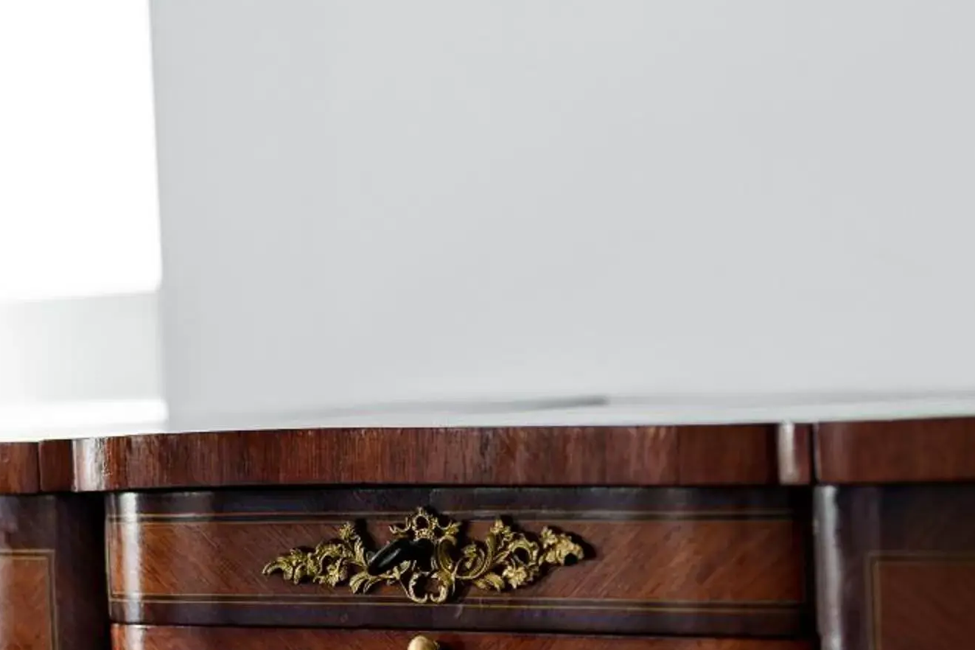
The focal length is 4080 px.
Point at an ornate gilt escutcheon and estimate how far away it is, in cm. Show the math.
Location: (428, 558)
Opposite edges: (262, 569), (587, 551)
Span in the image = √((587 − 262)² + (569 − 551)²) = 325 px
Actual span ≈ 18.8 cm
Depth = focal length × actual span ÷ span in the image = 4080 × 18.8 ÷ 325 = 236.0 cm
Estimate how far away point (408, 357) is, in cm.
300.0
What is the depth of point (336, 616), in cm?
240.3
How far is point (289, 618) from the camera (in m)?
2.421
